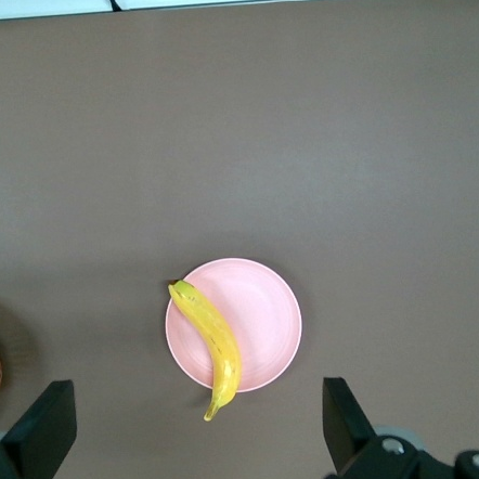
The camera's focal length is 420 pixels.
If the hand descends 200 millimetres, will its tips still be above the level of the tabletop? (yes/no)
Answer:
yes
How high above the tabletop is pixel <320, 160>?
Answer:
~0 millimetres
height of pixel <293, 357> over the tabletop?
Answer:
~22 millimetres
